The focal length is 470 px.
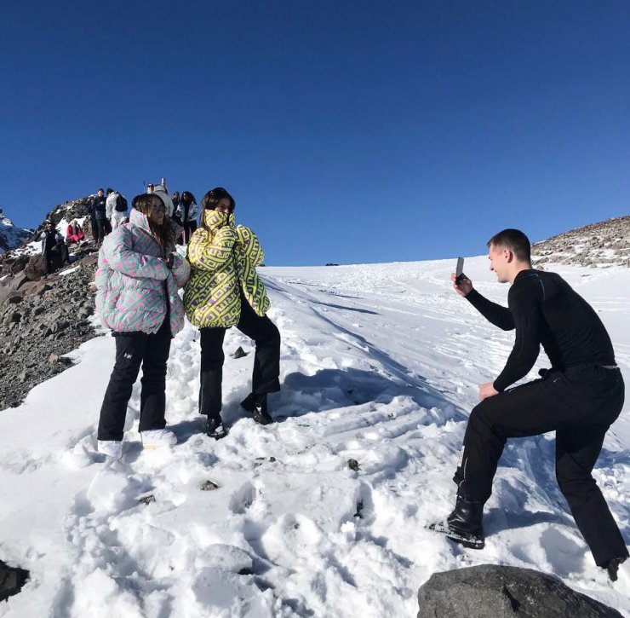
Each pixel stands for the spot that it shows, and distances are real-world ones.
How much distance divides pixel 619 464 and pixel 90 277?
38.1 ft

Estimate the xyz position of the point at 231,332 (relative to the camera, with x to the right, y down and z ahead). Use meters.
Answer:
(-1.21, 0.35, 6.85)

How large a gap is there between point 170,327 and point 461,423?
3061 mm

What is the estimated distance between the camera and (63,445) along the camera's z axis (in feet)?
13.2

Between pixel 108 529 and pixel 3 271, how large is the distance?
19.3m

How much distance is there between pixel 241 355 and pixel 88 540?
3.31 m

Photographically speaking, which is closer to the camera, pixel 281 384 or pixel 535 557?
pixel 535 557

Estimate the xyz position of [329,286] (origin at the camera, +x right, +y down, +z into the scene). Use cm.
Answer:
(76, -113, 2406)

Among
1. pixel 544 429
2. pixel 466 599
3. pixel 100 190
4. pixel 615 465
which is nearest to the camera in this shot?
pixel 466 599

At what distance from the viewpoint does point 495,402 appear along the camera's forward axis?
119 inches

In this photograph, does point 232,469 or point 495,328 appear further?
point 495,328

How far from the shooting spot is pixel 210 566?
2646 mm

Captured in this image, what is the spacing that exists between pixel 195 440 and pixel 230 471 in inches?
25.3

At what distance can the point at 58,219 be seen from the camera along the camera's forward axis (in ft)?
122

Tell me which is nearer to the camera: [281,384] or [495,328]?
[281,384]

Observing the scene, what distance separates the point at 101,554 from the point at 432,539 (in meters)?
1.97

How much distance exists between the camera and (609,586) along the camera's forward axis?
2781 millimetres

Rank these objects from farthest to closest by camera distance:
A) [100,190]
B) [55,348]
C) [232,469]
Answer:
[100,190]
[55,348]
[232,469]

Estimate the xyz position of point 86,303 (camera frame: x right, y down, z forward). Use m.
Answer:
(-4.63, -0.10, 9.52)

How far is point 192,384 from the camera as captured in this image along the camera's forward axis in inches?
205

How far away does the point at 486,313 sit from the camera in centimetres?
386

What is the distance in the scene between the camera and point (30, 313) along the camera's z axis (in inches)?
419

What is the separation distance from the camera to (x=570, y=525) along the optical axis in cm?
336
